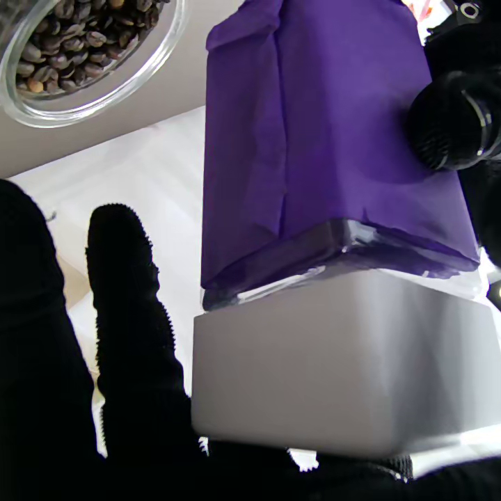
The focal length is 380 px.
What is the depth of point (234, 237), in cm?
9.8
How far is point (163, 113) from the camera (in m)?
0.67
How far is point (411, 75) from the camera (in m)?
0.11
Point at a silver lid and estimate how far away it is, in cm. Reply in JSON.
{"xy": [352, 361], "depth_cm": 6.5}
